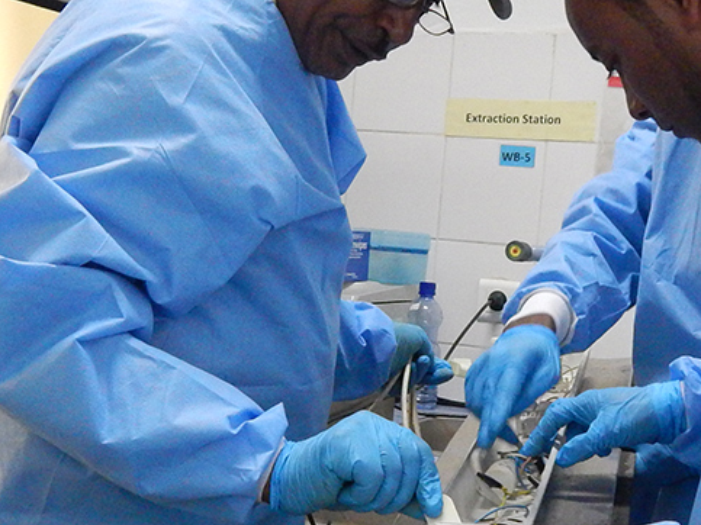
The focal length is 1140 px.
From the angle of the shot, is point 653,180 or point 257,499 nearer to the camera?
point 257,499

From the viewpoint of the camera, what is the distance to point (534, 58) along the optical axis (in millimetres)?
2795

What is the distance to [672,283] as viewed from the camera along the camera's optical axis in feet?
5.23

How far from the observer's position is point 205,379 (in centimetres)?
105

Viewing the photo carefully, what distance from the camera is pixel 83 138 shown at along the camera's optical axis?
1089 mm

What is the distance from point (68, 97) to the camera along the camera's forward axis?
112cm

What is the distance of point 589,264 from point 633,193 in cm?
16

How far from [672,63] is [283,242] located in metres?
0.44

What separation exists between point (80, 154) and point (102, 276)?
0.41 feet

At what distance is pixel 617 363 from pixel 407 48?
95 centimetres

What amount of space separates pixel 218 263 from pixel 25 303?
190 millimetres

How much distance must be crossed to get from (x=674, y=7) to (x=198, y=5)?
1.53 feet

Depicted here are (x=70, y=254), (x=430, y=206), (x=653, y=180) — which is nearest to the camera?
(x=70, y=254)

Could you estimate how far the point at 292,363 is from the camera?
1251 millimetres

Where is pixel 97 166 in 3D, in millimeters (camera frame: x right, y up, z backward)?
(-232, 87, -1063)

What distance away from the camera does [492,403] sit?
1495mm

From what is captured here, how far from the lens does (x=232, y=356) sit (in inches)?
46.7

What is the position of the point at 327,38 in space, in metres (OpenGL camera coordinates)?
(-0.02, 0.24, -1.25)

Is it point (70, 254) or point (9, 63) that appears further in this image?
point (9, 63)

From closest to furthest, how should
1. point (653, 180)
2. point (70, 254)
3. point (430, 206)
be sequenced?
point (70, 254) → point (653, 180) → point (430, 206)

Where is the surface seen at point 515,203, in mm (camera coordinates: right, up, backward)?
(406, 141, -2808)

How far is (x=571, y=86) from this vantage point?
9.07 ft

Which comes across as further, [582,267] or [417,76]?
[417,76]
